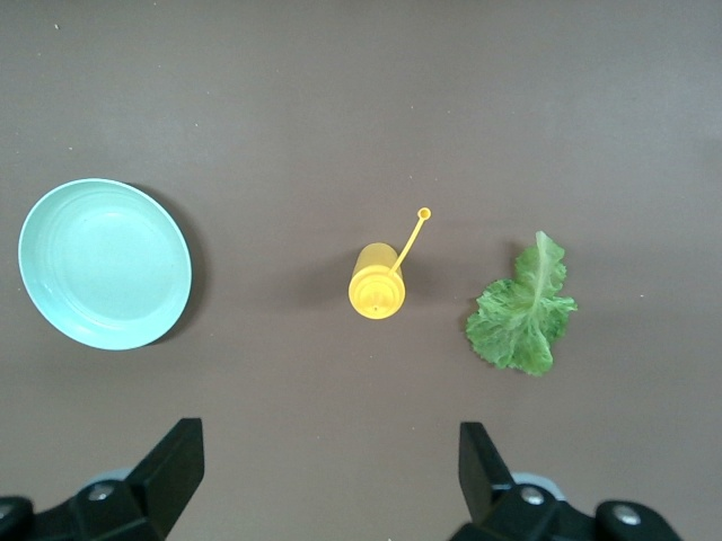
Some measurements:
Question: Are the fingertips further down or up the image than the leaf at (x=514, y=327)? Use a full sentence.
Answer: In the image, the fingertips appear further down.

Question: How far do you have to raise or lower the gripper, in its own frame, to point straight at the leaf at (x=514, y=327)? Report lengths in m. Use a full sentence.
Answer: The TCP, moving up or down in the end effector's frame to center on the leaf at (x=514, y=327), needs to go 0.04 metres down.

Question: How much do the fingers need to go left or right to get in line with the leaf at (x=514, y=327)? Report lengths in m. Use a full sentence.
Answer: The left-right offset of the leaf at (x=514, y=327) with respect to the end effector is 0.19 metres right.

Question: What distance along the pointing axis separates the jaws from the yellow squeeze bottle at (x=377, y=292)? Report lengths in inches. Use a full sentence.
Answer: The along-axis distance from the fingertips to the yellow squeeze bottle at (x=377, y=292) works out to 8 inches.

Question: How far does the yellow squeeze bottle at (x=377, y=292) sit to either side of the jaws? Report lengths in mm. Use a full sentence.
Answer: Taken left-right from the claw, the yellow squeeze bottle at (x=377, y=292) is located 24 millimetres right.

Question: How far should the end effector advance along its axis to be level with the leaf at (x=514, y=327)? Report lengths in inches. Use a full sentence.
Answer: In the pointing direction, the distance still to close between the jaws and the leaf at (x=514, y=327) is 13 inches.

